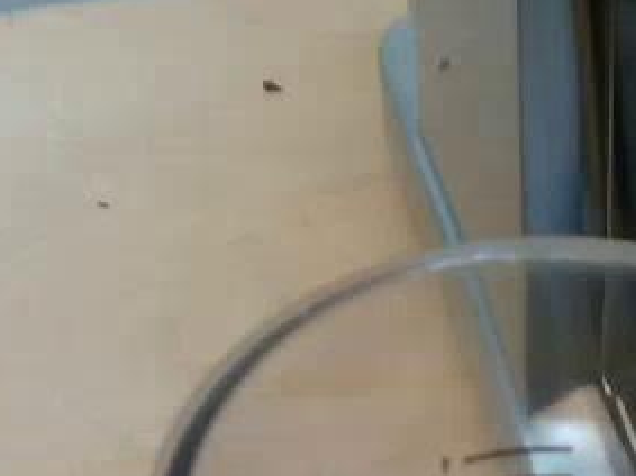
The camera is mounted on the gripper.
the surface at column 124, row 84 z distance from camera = 52.4 centimetres
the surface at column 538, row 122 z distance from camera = 26.7 centimetres
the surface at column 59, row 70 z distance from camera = 53.6 centimetres
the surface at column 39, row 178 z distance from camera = 48.5 centimetres
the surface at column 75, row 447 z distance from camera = 38.7 centimetres
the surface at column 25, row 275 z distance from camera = 44.6 centimetres
